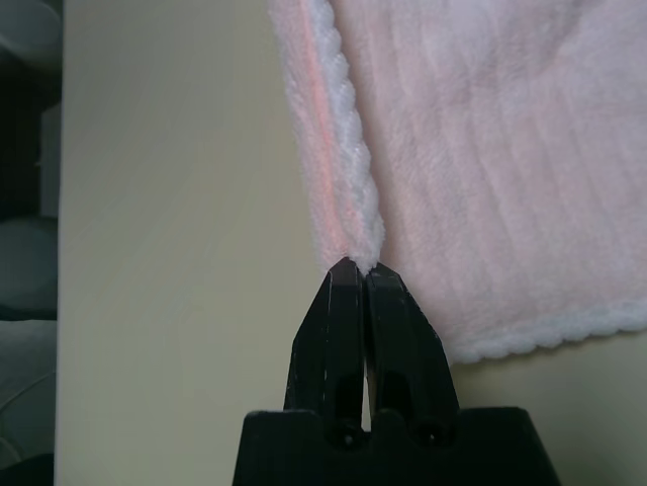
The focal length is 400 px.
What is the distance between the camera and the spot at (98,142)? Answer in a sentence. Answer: The camera is 18.9 cm from the spot at (98,142).
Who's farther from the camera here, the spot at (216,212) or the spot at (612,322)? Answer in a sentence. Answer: The spot at (216,212) sits farther back.
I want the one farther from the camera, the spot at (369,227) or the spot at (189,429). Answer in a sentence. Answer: It's the spot at (189,429).
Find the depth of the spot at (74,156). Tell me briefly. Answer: 18.9 cm, roughly.
